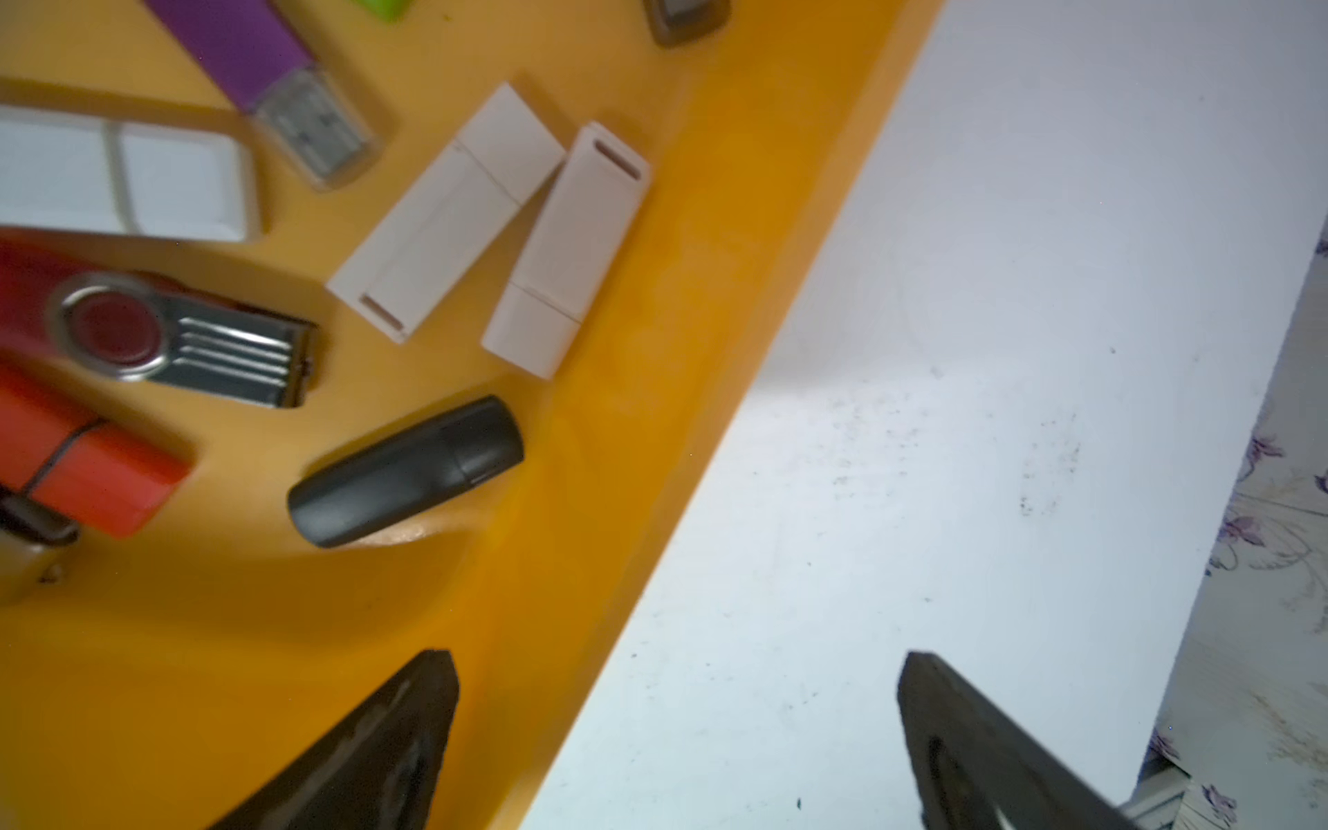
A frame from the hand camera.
[request] With the gripper opened to 0.8 centimetres, will the black capped drive located at [405, 469] fit between the fingers?
[reply] no
[request] How far is the red swivel drive located at [180, 342] from me, looking through this camera? I need it in cm. Round it. Just the number.
[reply] 9
[request] Measure how far the red swivel drive located at [180, 342] and the black capped drive located at [405, 469] are from each other. I need it in cm. Round it. Just the number.
[reply] 5
